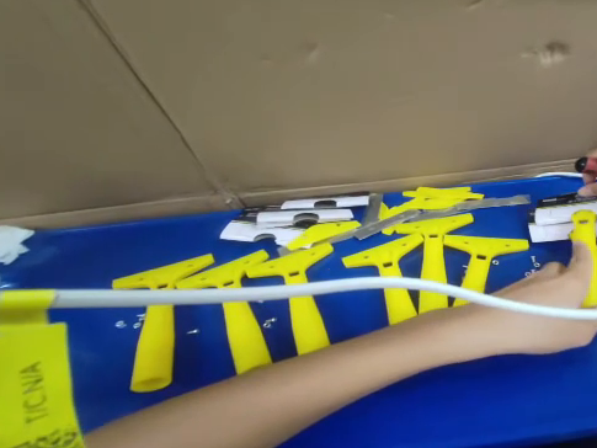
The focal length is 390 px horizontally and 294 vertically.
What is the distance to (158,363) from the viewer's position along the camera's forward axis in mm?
418

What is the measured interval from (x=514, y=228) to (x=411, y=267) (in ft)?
0.479

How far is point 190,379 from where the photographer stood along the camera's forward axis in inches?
15.71

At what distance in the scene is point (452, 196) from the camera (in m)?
0.513

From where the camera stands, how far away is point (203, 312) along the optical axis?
47.1cm

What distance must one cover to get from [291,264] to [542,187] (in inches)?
14.34

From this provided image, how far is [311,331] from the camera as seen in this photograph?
1.279 feet

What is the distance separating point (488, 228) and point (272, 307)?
0.273 metres

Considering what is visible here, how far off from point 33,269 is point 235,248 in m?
0.257

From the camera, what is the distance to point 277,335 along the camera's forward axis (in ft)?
1.328

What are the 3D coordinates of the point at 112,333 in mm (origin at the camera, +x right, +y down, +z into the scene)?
(-169, 139, 471)

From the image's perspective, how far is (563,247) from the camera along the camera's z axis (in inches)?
15.24

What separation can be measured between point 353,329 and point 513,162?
379mm

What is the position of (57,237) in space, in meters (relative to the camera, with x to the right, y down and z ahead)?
(-0.315, 0.020, 0.680)

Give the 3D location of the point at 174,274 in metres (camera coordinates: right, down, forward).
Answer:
(-0.130, 0.074, 0.517)

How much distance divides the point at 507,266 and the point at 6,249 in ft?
2.110

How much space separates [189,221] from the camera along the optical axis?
621mm

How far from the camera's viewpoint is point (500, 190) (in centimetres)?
49.3
